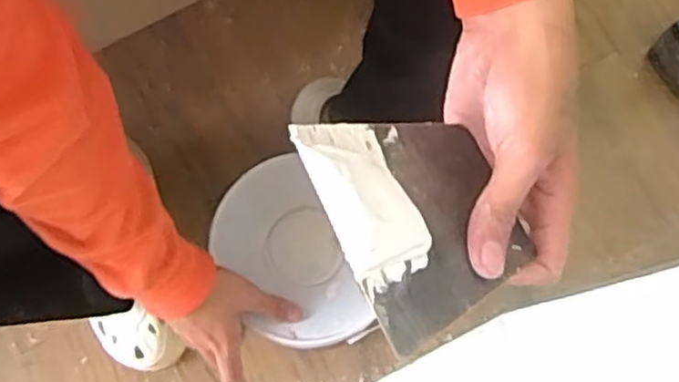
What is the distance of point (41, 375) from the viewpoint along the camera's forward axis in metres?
0.814

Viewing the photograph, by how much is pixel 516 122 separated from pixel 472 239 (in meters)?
0.056

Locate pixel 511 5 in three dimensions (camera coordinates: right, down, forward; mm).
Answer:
(78, -84, 324)

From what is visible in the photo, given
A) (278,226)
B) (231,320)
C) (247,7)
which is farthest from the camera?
(247,7)

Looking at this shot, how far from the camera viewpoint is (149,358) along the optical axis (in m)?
0.762

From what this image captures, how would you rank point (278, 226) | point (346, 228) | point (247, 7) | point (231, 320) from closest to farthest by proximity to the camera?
point (346, 228)
point (231, 320)
point (278, 226)
point (247, 7)

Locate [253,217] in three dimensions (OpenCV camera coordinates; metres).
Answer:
(-0.078, 0.024, 0.645)

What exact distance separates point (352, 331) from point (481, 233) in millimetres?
320

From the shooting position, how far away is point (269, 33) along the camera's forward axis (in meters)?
0.917

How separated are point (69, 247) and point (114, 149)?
0.088 m

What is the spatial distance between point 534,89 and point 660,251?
586mm

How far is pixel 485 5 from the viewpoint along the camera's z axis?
329mm

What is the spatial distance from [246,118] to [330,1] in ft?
0.621

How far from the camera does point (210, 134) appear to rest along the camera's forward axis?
881 millimetres

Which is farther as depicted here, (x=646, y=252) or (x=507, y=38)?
(x=646, y=252)

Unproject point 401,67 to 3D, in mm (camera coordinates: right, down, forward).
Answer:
(46, -92, 530)

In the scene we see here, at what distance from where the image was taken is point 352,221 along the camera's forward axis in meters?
0.302

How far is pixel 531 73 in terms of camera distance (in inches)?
12.16

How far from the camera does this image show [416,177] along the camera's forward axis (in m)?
0.333

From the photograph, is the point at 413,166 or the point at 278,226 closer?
the point at 413,166

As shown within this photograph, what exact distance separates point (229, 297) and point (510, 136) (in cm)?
31.4

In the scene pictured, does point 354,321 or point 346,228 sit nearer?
point 346,228

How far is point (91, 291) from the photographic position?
2.305 ft
